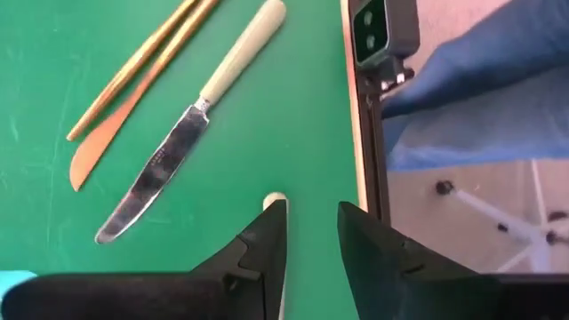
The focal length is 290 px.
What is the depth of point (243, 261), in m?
0.062
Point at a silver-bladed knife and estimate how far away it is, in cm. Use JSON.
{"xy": [182, 138], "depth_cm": 21.5}
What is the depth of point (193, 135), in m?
0.217
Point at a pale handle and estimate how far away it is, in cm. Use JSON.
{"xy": [265, 22], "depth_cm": 22.7}
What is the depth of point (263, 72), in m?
0.229
